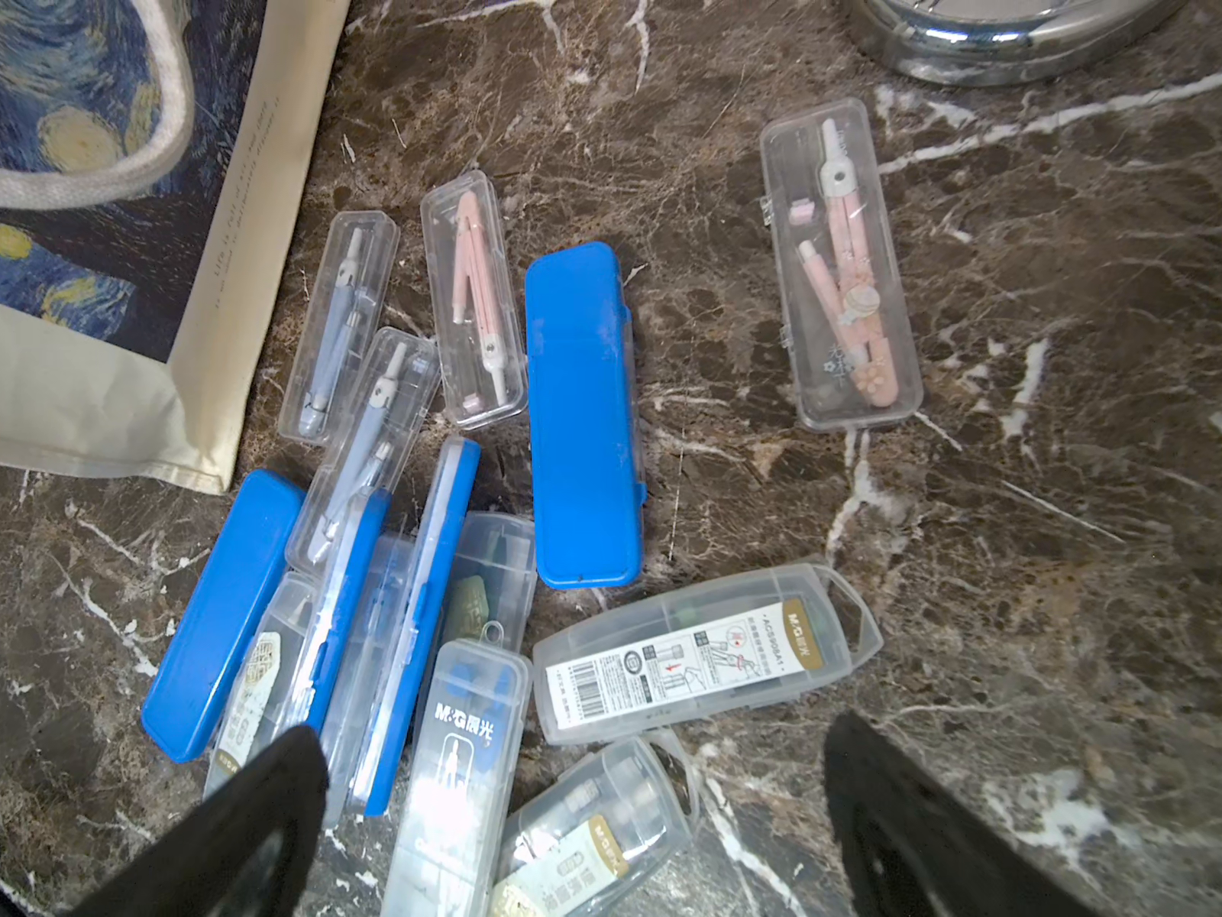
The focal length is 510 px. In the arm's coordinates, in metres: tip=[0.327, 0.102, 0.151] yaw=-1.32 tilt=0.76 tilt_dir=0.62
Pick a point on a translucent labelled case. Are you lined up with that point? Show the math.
Translucent labelled case: pixel (851, 341)
Where the gripper would land, going straight down: (672, 661)
Error right in the picture ≈ 0.078 m
Error up in the picture ≈ 0.119 m
Picture right, in the arm's axes = (cos(yaw), sin(yaw)) = (cos(-1.32), sin(-1.32)) = (0.248, -0.969)
Picture up, in the arm's axes = (-sin(yaw), cos(yaw)) = (0.969, 0.248)
Move = error right × picture right + error up × picture up = 0.078 × (0.248, -0.969) + 0.119 × (0.969, 0.248) = (0.135, -0.046) m
Target = tip + move = (0.327, 0.102) + (0.135, -0.046) = (0.462, 0.056) m
Length of the move = √(0.135² + (-0.046)²) = 0.143 m
Lined up (within 0.02 m)? 0.143 ≥ 0.02, so no
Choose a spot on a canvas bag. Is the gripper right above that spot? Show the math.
Canvas bag: pixel (46, 189)
Where the gripper would land, going straight down: (672, 661)
Error right in the picture ≈ -0.205 m
Error up in the picture ≈ 0.159 m
Picture right, in the arm's axes = (cos(yaw), sin(yaw)) = (cos(-1.32), sin(-1.32)) = (0.248, -0.969)
Picture up, in the arm's axes = (-sin(yaw), cos(yaw)) = (0.969, 0.248)
Move = error right × picture right + error up × picture up = -0.205 × (0.248, -0.969) + 0.159 × (0.969, 0.248) = (0.103, 0.238) m
Target = tip + move = (0.327, 0.102) + (0.103, 0.238) = (0.430, 0.340) m
Length of the move = √(0.103² + 0.238²) = 0.259 m
Lined up (within 0.02 m)? 0.259 ≥ 0.02, so no
